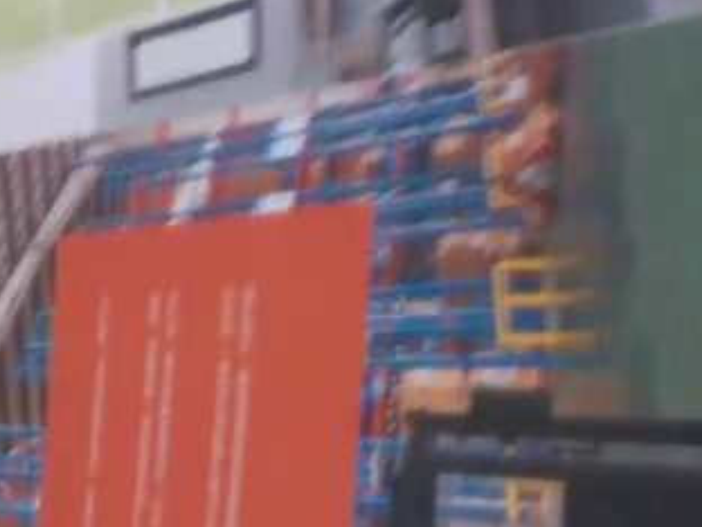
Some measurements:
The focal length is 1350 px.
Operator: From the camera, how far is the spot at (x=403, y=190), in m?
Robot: 0.268 metres
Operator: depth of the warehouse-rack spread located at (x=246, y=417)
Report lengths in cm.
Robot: 28.9 centimetres
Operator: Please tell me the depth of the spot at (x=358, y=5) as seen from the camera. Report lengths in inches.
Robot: 11.3 inches
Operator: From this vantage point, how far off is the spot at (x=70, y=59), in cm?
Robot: 36.2 centimetres
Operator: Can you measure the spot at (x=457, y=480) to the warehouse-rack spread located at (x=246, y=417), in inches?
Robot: 2.4 inches
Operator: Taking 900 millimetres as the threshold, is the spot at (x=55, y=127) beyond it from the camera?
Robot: no
